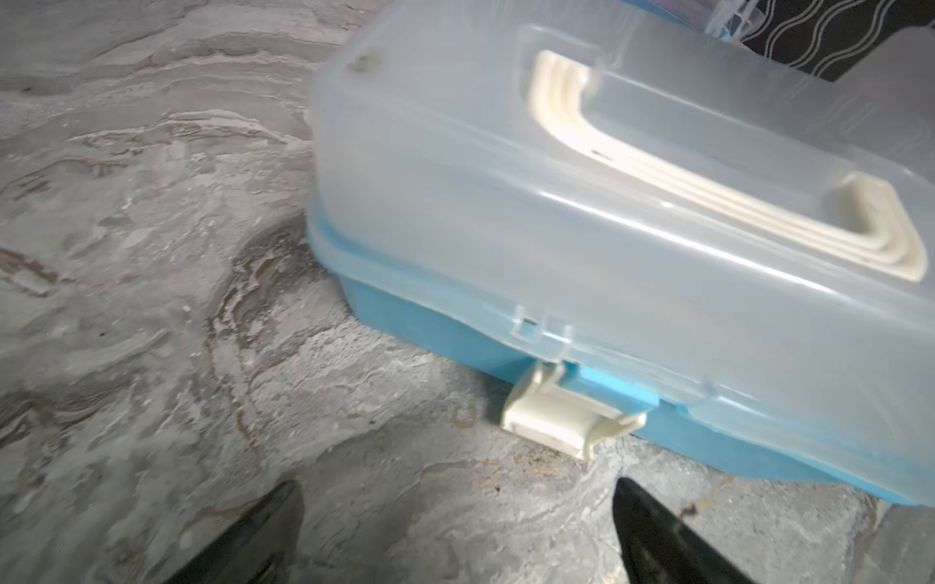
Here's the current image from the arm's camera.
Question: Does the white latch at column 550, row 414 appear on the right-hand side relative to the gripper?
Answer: yes

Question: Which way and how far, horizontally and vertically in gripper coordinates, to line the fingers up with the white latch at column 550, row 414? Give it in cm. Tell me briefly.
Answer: Move 4.2 cm to the right and 3.7 cm down.

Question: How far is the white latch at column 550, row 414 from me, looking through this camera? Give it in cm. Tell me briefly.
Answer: I'd say 15.5 cm.

